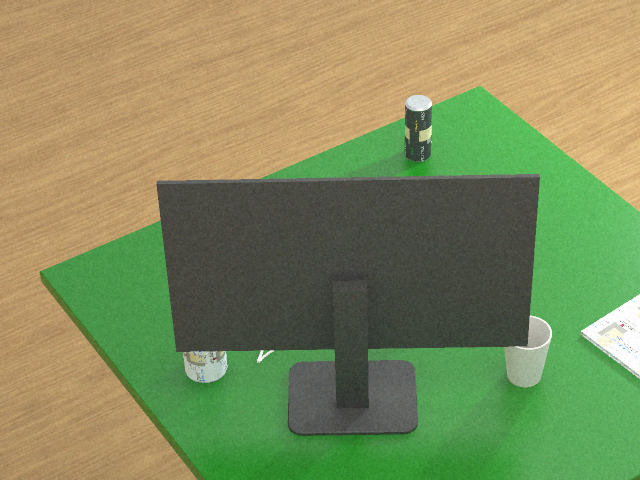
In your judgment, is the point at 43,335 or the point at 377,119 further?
the point at 377,119

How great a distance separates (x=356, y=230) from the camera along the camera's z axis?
8.654 ft

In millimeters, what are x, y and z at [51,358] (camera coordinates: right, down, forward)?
(-646, 285, 4057)

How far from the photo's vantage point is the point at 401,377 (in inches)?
114.77

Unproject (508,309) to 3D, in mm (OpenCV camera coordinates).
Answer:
(307, 113, 2747)

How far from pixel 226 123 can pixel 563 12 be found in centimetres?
113.1

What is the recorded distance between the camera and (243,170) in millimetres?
4584

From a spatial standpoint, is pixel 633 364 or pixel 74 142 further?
pixel 74 142

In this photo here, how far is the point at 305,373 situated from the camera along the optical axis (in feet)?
9.61

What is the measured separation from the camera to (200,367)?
290.2cm

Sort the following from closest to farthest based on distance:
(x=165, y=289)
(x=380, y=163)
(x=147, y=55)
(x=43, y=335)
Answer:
(x=165, y=289), (x=380, y=163), (x=43, y=335), (x=147, y=55)

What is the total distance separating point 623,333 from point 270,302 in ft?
2.19

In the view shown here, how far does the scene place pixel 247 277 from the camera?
8.873ft

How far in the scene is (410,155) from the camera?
132.76 inches

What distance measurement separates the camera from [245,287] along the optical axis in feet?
8.92

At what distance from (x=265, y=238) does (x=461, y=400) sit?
489 millimetres

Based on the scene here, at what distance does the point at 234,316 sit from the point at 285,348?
0.362 feet

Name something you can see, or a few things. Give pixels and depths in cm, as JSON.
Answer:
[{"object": "can", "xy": [418, 128], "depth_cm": 332.1}]
